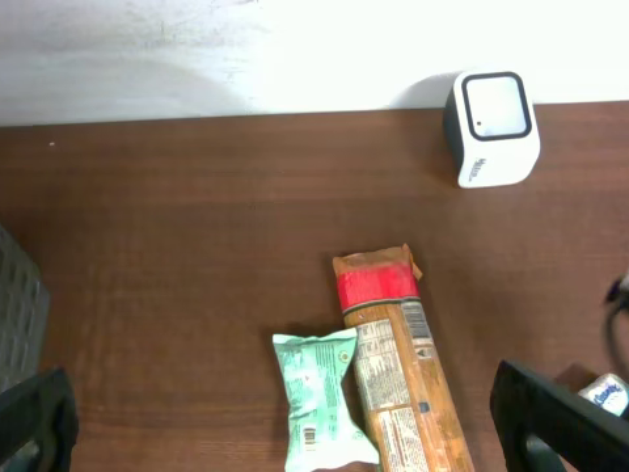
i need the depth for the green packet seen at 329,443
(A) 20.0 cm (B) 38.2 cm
(B) 38.2 cm
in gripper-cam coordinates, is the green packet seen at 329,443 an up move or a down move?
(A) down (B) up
(A) down
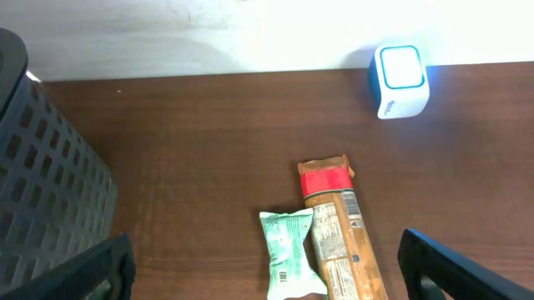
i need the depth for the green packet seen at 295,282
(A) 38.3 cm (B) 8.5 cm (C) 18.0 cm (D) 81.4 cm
(A) 38.3 cm
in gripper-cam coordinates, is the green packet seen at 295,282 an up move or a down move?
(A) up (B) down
(B) down
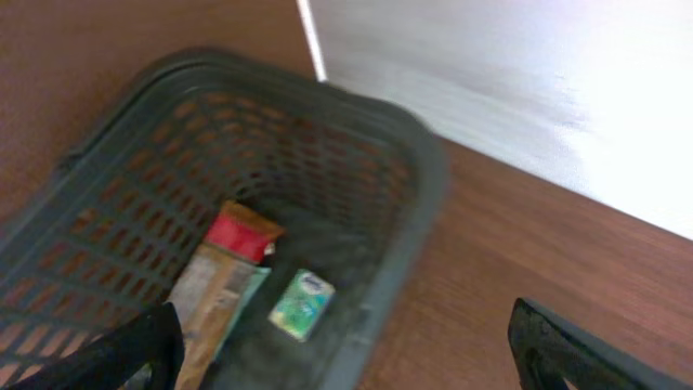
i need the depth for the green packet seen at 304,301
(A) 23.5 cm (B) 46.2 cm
(B) 46.2 cm
